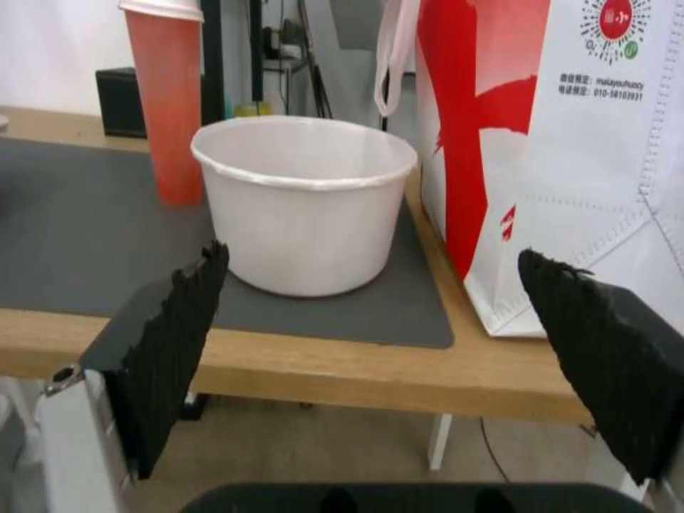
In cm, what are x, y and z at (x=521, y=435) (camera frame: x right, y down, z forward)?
(65.0, 48.7, 124.2)

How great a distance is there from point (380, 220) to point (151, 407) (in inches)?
9.88

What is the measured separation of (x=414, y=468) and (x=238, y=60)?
122.1 cm

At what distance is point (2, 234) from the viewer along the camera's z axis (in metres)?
0.39

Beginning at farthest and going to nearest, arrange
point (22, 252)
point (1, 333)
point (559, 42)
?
point (22, 252)
point (1, 333)
point (559, 42)

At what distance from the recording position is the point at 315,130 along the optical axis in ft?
1.50

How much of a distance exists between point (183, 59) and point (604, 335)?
44.7cm

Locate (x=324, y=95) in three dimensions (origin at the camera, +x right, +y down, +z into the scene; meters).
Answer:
(-0.141, -0.929, 2.653)

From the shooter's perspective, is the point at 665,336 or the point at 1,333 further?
the point at 1,333

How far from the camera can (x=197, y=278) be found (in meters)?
0.11

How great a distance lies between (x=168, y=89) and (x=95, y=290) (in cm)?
19.0

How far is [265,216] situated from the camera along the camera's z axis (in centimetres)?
28.3

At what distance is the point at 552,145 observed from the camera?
236 millimetres

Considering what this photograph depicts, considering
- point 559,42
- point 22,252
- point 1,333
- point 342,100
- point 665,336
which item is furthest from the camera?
point 342,100

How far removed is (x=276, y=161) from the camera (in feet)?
1.47

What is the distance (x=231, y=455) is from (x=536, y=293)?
1195 millimetres

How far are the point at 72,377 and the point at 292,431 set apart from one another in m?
1.23

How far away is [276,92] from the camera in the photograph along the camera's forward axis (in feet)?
5.79

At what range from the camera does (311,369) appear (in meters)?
0.26

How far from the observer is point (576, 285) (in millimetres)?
95

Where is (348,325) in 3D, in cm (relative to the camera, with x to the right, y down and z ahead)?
(0.5, 4.5, 30.1)

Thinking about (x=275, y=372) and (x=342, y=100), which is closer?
(x=275, y=372)
